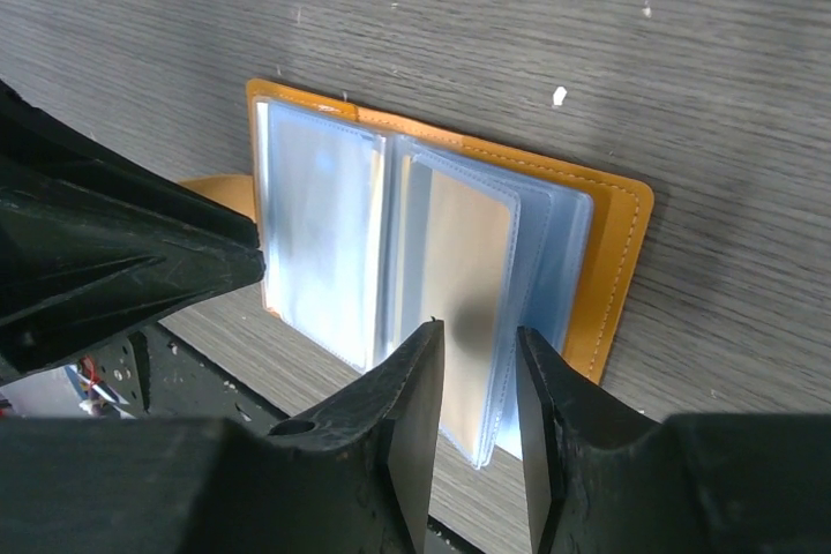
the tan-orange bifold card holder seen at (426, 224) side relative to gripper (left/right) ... left
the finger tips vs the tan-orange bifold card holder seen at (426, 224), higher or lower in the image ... lower
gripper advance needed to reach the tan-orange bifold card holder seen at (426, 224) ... 3.3 cm
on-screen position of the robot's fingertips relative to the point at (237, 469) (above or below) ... above
